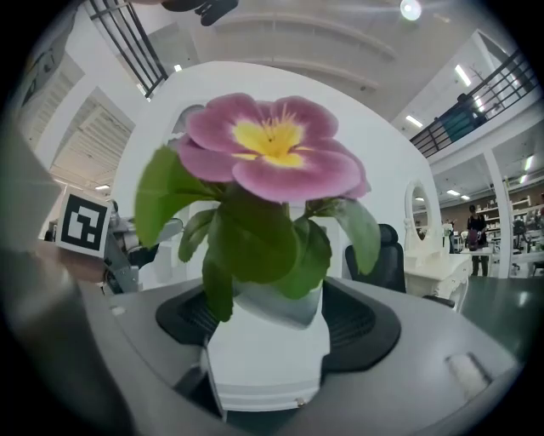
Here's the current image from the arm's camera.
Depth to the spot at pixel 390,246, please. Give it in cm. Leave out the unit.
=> 73
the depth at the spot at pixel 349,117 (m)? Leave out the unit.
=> 1.01
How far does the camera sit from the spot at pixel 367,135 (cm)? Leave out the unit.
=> 99
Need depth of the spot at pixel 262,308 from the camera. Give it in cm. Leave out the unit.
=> 7
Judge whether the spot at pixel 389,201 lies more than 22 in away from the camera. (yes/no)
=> yes
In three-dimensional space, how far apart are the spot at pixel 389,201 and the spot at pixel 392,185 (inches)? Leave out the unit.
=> 7
